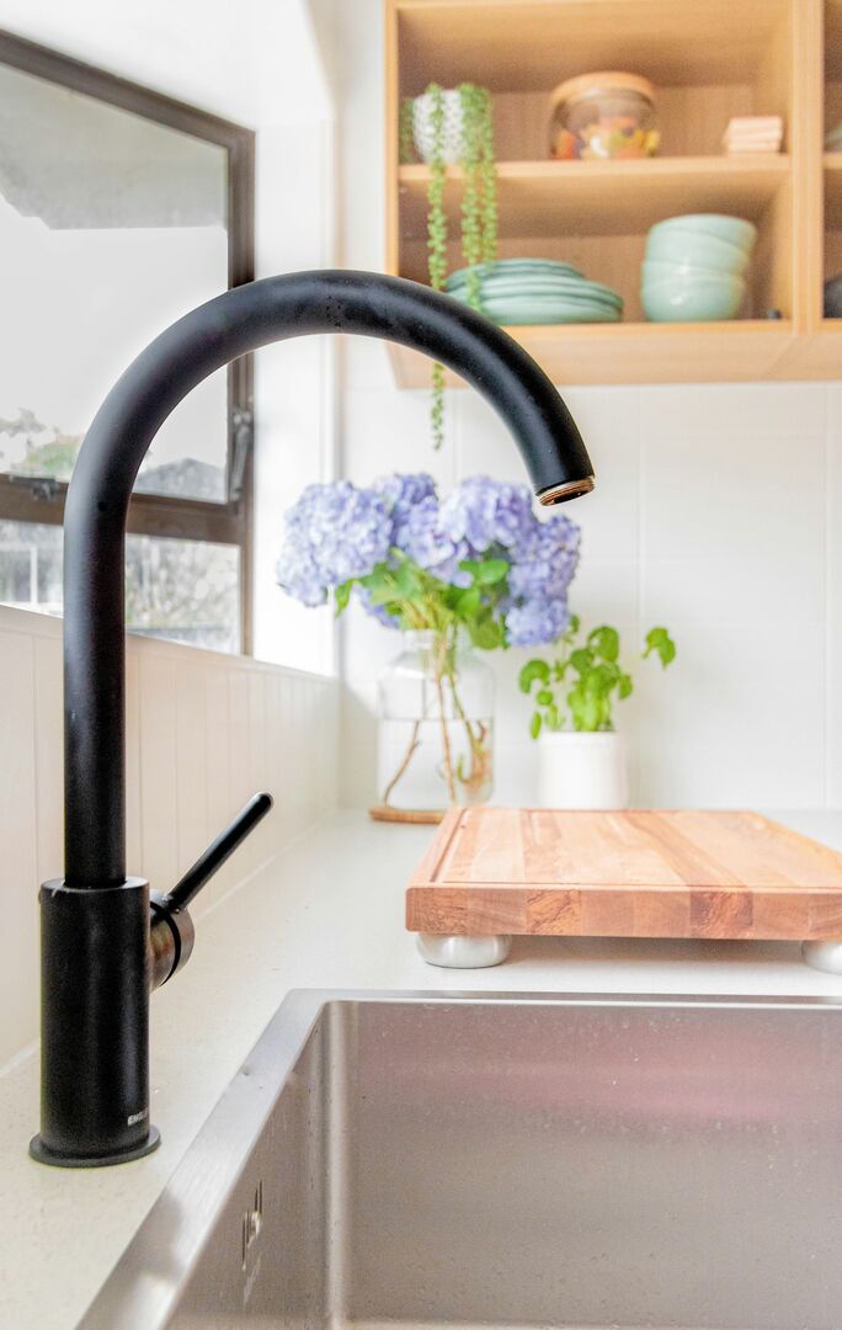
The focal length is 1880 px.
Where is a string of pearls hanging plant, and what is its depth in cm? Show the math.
Location: (472, 152)
Edges: (440, 447), (452, 88)
Size in pixels = √((452 - 440)² + (447 - 88)²) = 359 px
Real size ≈ 46.5 cm
Depth = focal length × real size / size in pixels = 1880 × 46.5 / 359 = 243.5 cm
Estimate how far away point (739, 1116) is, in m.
1.55
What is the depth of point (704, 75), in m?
2.62
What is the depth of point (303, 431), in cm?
267.4
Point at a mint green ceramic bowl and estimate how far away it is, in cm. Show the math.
Location: (713, 228)
Edges: (656, 222), (756, 234)
Size in pixels = √((756 - 656)² + (234 - 222)²) = 101 px
Real size ≈ 13.0 cm
Depth = focal length × real size / size in pixels = 1880 × 13.0 / 101 = 242.0 cm
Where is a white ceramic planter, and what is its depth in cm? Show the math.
Location: (581, 770)
Edges: (539, 766), (627, 777)
Size in pixels = √((627 - 539)² + (777 - 766)²) = 89 px
Real size ≈ 11.3 cm
Depth = focal length × real size / size in pixels = 1880 × 11.3 / 89 = 238.7 cm
